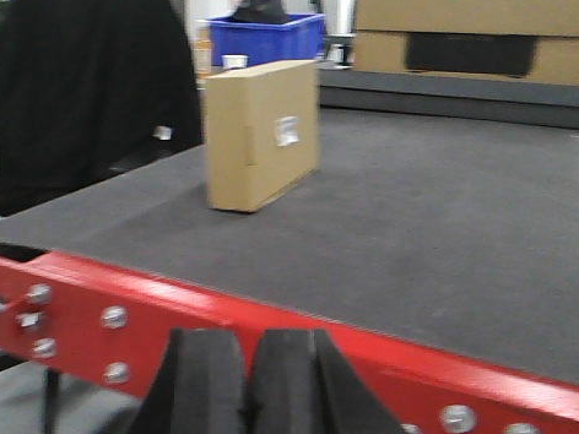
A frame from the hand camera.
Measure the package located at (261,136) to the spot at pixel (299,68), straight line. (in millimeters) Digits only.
133
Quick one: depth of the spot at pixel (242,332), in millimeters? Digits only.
418
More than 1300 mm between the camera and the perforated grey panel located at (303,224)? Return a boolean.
Not in this picture
